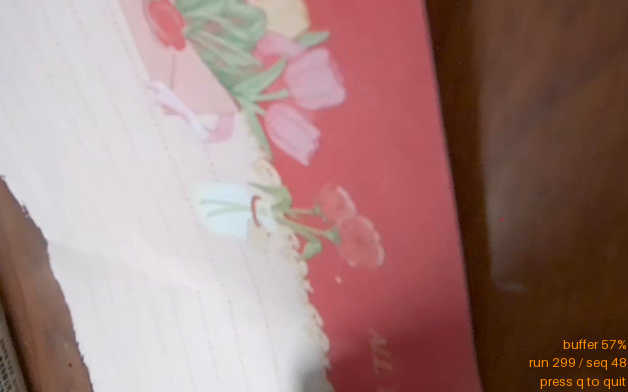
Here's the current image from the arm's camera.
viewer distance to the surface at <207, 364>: 0.116 m
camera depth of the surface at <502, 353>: 0.071 m
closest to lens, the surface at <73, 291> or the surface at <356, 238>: The surface at <356, 238>
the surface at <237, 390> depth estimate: 0.113 m
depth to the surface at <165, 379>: 0.132 m
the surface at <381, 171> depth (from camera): 0.069 m
